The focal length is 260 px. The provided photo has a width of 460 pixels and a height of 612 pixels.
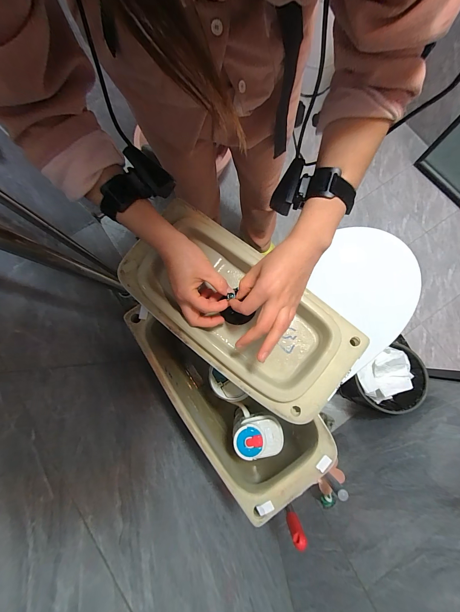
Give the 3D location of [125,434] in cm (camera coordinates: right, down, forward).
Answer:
(-15.0, 18.5, 37.4)

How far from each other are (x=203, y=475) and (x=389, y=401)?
73.1cm

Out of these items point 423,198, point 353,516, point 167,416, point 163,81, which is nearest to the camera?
point 163,81

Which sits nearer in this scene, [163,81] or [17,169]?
[163,81]

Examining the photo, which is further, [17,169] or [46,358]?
[17,169]

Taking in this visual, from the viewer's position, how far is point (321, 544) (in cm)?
61.9

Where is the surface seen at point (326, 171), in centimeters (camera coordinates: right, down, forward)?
(11.8, -16.5, 31.8)

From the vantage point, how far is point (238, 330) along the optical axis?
41.5cm

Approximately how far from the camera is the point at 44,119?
279mm

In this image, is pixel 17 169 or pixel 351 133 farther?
pixel 17 169

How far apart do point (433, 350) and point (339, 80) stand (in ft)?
4.05

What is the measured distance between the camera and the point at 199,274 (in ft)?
1.18

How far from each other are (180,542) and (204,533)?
8.7 centimetres

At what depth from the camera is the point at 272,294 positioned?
32.3 cm

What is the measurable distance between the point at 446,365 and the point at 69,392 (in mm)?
1399

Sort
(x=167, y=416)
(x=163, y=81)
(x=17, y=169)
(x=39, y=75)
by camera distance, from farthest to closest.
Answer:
1. (x=17, y=169)
2. (x=167, y=416)
3. (x=163, y=81)
4. (x=39, y=75)

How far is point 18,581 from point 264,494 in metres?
0.30

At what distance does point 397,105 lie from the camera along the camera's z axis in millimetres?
290

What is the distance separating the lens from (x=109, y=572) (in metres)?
0.22

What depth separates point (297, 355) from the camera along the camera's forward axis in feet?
1.33

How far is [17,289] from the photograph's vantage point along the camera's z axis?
0.36 m

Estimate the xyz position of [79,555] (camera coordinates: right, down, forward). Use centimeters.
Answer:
(-12.0, 20.0, 20.8)

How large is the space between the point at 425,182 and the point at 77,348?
1.66m
